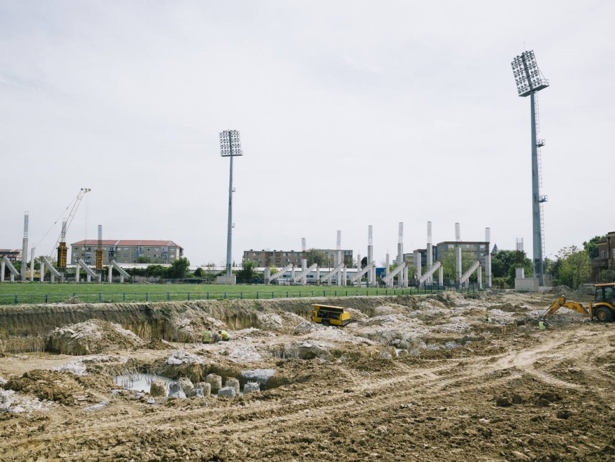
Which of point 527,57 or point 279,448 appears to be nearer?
point 279,448

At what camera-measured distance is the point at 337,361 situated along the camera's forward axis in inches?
801

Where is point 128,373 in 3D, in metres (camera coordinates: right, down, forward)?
(-7.27, 5.78, 18.15)

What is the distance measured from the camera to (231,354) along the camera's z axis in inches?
846

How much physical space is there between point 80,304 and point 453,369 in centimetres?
2075

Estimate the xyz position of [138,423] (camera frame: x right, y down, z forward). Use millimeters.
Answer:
(-4141, 4703, 10940)

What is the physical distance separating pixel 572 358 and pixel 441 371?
6577 mm

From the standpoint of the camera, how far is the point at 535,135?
6123 centimetres

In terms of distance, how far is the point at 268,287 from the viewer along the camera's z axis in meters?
59.8

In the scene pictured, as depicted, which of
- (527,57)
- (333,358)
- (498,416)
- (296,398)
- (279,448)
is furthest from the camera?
(527,57)

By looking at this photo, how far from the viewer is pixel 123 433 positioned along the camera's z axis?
10.1 meters

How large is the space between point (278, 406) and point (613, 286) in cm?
2935

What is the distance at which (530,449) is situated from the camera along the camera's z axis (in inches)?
358

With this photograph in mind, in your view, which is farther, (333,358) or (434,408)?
(333,358)

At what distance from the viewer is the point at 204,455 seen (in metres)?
8.83

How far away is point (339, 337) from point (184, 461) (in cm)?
1853

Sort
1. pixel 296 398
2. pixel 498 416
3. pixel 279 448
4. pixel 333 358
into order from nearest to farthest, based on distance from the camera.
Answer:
pixel 279 448, pixel 498 416, pixel 296 398, pixel 333 358

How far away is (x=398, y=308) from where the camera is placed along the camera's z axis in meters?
43.0

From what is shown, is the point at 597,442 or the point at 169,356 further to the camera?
the point at 169,356

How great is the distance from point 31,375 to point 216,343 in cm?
1260

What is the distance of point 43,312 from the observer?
24.0 metres

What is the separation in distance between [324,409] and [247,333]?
17.4 meters

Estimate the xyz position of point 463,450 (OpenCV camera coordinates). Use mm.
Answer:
(3094, 4353, 9064)
